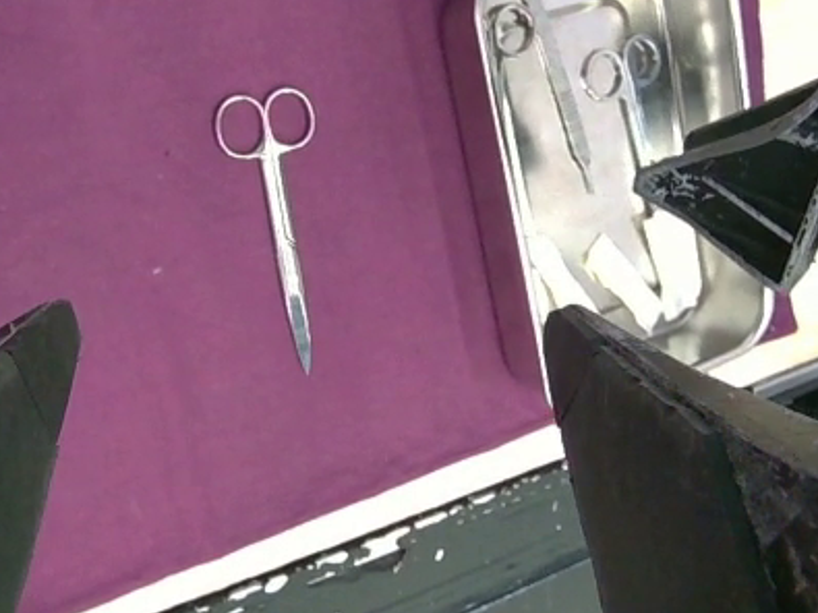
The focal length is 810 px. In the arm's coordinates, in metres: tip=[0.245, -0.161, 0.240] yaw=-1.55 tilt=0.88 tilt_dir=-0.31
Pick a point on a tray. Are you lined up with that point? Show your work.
Tray: pixel (607, 54)
Spot straight below the gripper: (135, 240)
Gap right in the image ≈ 0.258 m
Gap up in the image ≈ 0.094 m
Image right, in the arm's axes = (cos(yaw), sin(yaw)) = (cos(-1.55), sin(-1.55)) = (0.021, -1.000)
Image up, in the arm's axes = (-sin(yaw), cos(yaw)) = (1.000, 0.021)
Move = gap right × image right + gap up × image up = 0.258 × (0.021, -1.000) + 0.094 × (1.000, 0.021) = (0.099, -0.256) m
Goal = tip + move = (0.245, -0.161) + (0.099, -0.256) = (0.344, -0.417) m
Distance to move = √(0.099² + (-0.256)²) = 0.274 m
Lined up (within 0.02 m)? 0.274 ≥ 0.02, so no
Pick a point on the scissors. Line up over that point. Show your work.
Scissors: pixel (270, 148)
Spot straight below the gripper: (135, 240)
Gap right in the image ≈ 0.063 m
Gap up in the image ≈ 0.042 m
Image right, in the arm's axes = (cos(yaw), sin(yaw)) = (cos(-1.55), sin(-1.55)) = (0.021, -1.000)
Image up, in the arm's axes = (-sin(yaw), cos(yaw)) = (1.000, 0.021)
Move = gap right × image right + gap up × image up = 0.063 × (0.021, -1.000) + 0.042 × (1.000, 0.021) = (0.043, -0.062) m
Goal = tip + move = (0.245, -0.161) + (0.043, -0.062) = (0.288, -0.223) m
Distance to move = √(0.043² + (-0.062)²) = 0.075 m
Lined up to begin with (within 0.02 m)? 0.075 ≥ 0.02, so no
